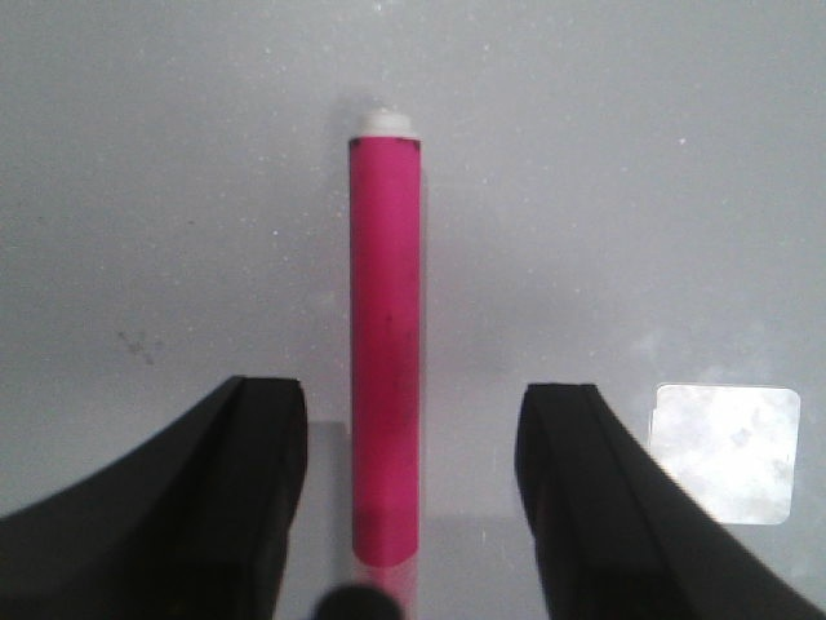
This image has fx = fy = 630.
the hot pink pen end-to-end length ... 3.8 inches
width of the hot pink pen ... 0.5 inches
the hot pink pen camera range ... 4.9 inches
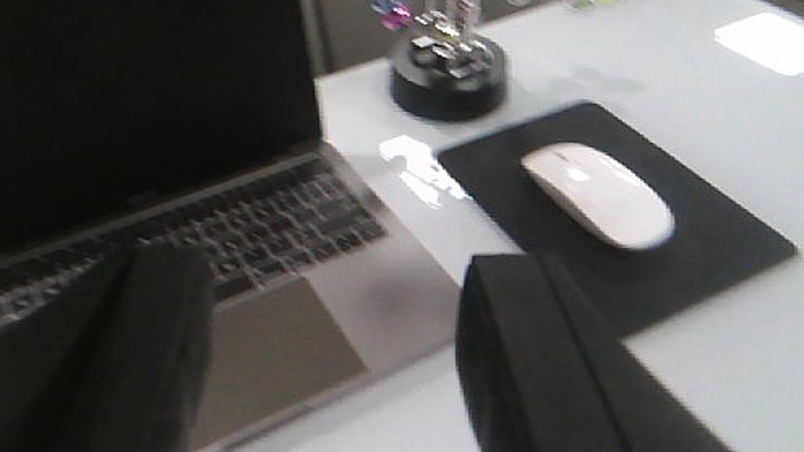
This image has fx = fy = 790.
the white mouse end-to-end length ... 4.4 inches
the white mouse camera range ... 22.0 inches
